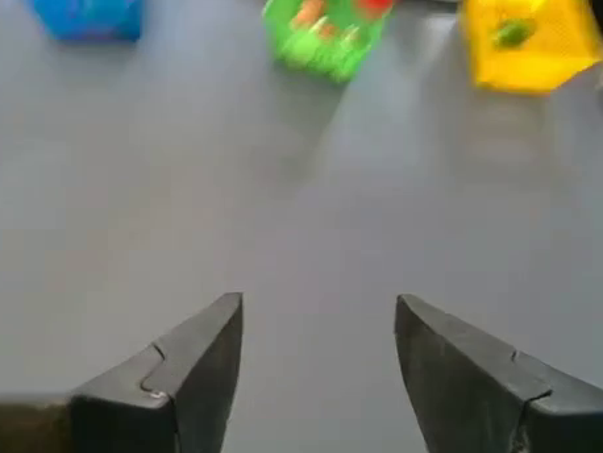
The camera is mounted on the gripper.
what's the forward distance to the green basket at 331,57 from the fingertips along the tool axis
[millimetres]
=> 365 mm ahead.
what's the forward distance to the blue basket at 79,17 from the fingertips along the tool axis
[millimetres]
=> 372 mm ahead.
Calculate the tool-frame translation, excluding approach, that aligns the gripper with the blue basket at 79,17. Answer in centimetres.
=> Shift 21.1 cm left and 11.9 cm up.
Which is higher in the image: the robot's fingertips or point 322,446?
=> In the image, the robot's fingertips appear higher than point 322,446.
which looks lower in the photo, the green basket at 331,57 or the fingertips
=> In the photo, the fingertips appear lower than the green basket at 331,57.
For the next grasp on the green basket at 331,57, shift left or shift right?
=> The answer is right.
